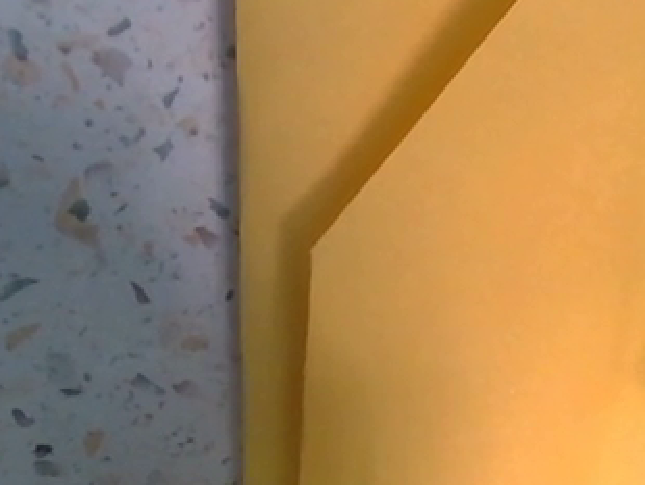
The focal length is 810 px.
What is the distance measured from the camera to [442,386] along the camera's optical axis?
94 mm

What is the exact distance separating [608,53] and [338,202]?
0.121 feet

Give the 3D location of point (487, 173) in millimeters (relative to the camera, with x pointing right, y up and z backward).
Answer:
(18, 7, -93)

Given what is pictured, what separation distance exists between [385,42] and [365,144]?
0.034ft

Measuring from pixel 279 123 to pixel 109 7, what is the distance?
0.065 feet

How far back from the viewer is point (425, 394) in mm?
93

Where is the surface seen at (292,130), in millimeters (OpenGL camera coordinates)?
(-3, 11, -85)

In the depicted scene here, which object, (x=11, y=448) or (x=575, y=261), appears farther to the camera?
(x=575, y=261)

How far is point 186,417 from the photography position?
3.36 inches

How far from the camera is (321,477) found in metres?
0.090

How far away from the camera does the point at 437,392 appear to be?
3.70 inches

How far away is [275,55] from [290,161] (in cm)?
1.0

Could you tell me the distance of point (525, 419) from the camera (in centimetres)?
9.9

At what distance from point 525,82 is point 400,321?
3.0cm

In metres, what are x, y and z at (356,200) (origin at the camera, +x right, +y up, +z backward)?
(0.004, 0.004, -0.088)

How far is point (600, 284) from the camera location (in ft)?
0.332

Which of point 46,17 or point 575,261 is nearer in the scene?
point 46,17

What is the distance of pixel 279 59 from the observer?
8.4 centimetres

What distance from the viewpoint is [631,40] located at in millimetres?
99
